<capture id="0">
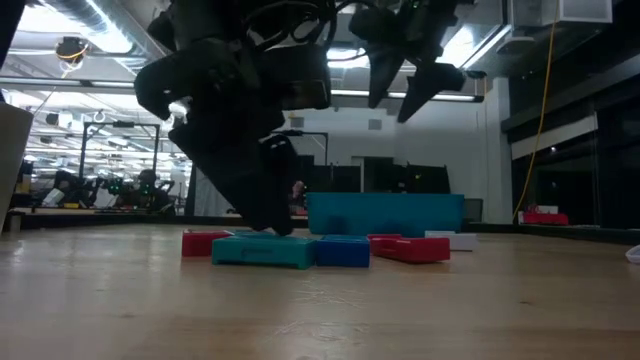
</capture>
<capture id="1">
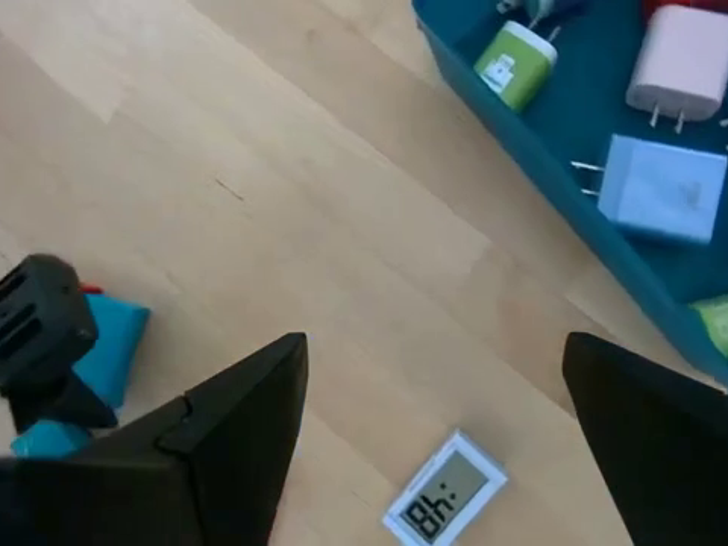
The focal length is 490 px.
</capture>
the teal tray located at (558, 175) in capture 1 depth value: 0.215 meters.
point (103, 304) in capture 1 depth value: 0.297 meters.
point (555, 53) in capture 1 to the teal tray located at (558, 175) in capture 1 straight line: 0.073 meters.
